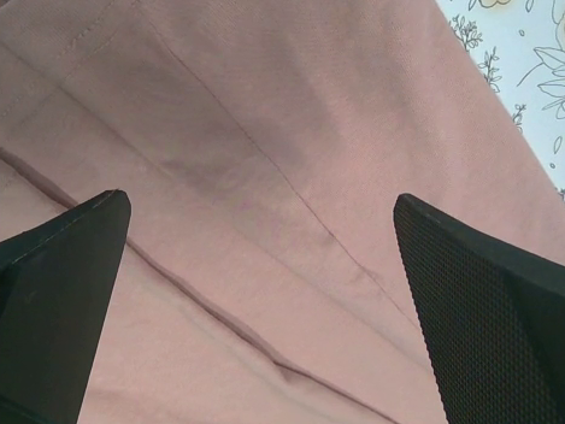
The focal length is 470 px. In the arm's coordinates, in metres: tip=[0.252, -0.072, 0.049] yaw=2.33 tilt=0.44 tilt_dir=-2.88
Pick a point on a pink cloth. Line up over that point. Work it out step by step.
Pink cloth: pixel (224, 48)
Where the gripper would land: (237, 148)
Gap right in the picture ≈ -0.004 m
Gap up in the picture ≈ 0.040 m
Picture right, in the arm's axes = (cos(yaw), sin(yaw)) = (cos(2.33), sin(2.33)) = (-0.688, 0.725)
Picture up, in the arm's axes = (-sin(yaw), cos(yaw)) = (-0.725, -0.688)
Move = gap right · picture right + gap up · picture up = -0.004 · (-0.688, 0.725) + 0.040 · (-0.725, -0.688) = (-0.026, -0.030) m
Target = tip + move = (0.252, -0.072) + (-0.026, -0.030) = (0.226, -0.102) m
Distance to move = √((-0.026)² + (-0.030)²) = 0.040 m
Already lined up (within 0.02 m)? 0.040 ≥ 0.02, so no
